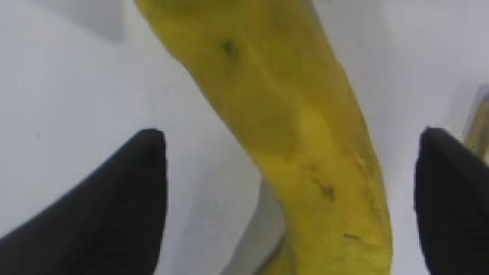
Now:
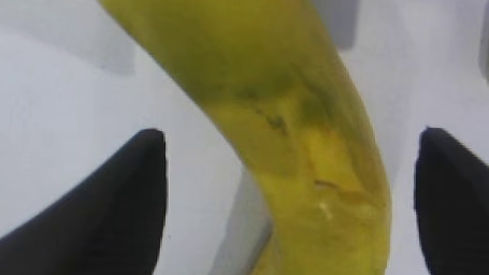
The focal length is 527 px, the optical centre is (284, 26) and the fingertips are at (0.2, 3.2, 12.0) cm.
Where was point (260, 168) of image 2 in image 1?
[303, 222]
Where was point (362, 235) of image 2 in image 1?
out of view
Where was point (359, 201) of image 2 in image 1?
[376, 250]
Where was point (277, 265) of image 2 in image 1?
out of view
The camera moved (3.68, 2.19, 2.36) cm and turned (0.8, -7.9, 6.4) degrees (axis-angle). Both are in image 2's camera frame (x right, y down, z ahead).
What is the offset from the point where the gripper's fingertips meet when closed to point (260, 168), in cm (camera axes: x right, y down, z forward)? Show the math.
Match in image 1: (303, 222)
Lens distortion: small
With the camera's turn undone = (303, 222) rotated by (-0.8, 7.9, -6.4) degrees = (400, 226)
Shift in x = 400 - 260 = 140 px
Pixels from centre = 400 - 284 = 116 px
Depth = (focal length * move right - pixels from centre * move ahead) / shift = (527 * 3.68 - 116 * 2.36) / 140 = (1939.36 - 273.76) / 140 = 1665.6 / 140 = 11.9 cm
Right of the camera = (x - centre x) * depth / focal length = (260 - 284) * 11.9 / 527 = -0.5 cm
Down from the camera = (y - centre y) * depth / focal length = (168 - 26) * 11.9 / 527 = 3.2 cm
Offset = (right, down, depth) - fingertips = (-0.5, 3.2, 11.9) - (0.2, 3.2, 12.0) = (-0.7, 0.0, -0.1) cm
Between the fingers? yes
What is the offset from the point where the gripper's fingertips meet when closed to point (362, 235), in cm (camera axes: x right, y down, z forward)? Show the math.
Match in image 1: out of view, so can't triangulate
Depth ≈ 12.7 cm
Right of the camera = (x - centre x) * depth / focal length = (362 - 284) * 12.7 / 527 = 1.9 cm
Down from the camera = (y - centre y) * depth / focal length = (235 - 26) * 12.7 / 527 = 5.0 cm
Offset = (right, down, depth) - fingertips = (1.9, 5.0, 12.7) - (0.2, 3.2, 12.0) = (1.7, 1.8, 0.7) cm
Between the fingers? no
